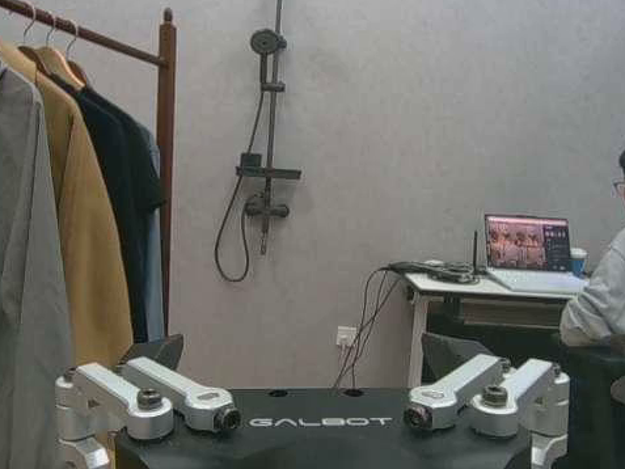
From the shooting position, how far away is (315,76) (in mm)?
2240

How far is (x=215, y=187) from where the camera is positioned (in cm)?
227.2

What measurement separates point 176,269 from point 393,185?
104.1 cm

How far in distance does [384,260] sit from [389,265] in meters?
0.212

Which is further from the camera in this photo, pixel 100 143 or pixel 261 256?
pixel 261 256

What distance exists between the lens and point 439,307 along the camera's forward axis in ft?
6.800

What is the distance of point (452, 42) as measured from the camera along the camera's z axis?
2.253 meters

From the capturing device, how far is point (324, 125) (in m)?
2.267

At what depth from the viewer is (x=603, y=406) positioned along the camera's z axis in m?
1.353

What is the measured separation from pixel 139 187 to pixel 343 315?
154.9 cm

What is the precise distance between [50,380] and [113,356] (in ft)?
0.455

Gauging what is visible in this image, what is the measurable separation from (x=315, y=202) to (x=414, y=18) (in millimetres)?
896

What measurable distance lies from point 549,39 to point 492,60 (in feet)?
0.856

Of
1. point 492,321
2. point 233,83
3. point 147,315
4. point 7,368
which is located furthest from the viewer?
point 233,83

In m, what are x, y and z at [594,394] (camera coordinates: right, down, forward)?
(0.685, 0.391, 1.308)

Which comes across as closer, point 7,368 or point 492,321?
point 7,368

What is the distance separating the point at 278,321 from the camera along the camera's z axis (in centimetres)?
235.7

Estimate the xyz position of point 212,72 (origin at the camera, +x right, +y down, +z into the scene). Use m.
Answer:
(-0.433, -0.705, 2.214)

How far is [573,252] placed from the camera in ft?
7.317

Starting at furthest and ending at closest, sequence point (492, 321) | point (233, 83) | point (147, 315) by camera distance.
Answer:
point (233, 83), point (492, 321), point (147, 315)

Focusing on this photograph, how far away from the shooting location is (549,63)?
2285mm

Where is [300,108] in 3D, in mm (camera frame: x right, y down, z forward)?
(-53, -553, 2253)

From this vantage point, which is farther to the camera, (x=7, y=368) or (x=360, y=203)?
(x=360, y=203)
